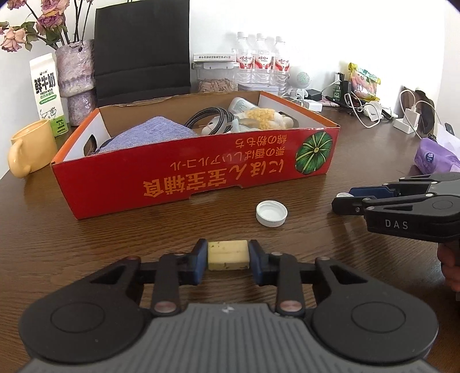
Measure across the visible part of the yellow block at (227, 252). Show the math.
True size ≈ 2.2 cm
Endpoints: (227, 240), (229, 270)
Apparent size = √((229 − 227)² + (270 − 240)²) = 30 px
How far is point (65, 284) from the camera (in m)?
0.130
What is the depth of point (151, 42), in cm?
41.1
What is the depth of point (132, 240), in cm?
17.7
